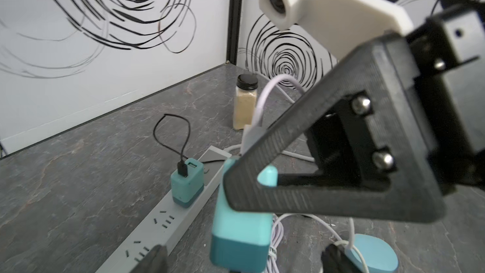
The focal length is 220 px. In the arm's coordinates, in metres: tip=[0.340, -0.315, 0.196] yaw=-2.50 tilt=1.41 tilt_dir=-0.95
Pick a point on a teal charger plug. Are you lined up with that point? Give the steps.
Teal charger plug: pixel (239, 232)
Where the gripper would land if it went straight down: (243, 249)
Gap right in the image ≈ -0.003 m
Gap up in the image ≈ 0.000 m
Image right, in the arm's axes = (cos(yaw), sin(yaw)) = (cos(-2.50), sin(-2.50)) = (-0.801, -0.598)
Image up, in the arm's axes = (-sin(yaw), cos(yaw)) = (0.598, -0.801)
Move = gap right × image right + gap up × image up = -0.003 × (-0.801, -0.598) + 0.000 × (0.598, -0.801) = (0.002, 0.002) m
Target = tip + move = (0.340, -0.315) + (0.002, 0.002) = (0.342, -0.313) m
Length of the move = √(0.002² + 0.002²) = 0.003 m
Lined up (within 0.02 m)? 0.003 < 0.02, so yes
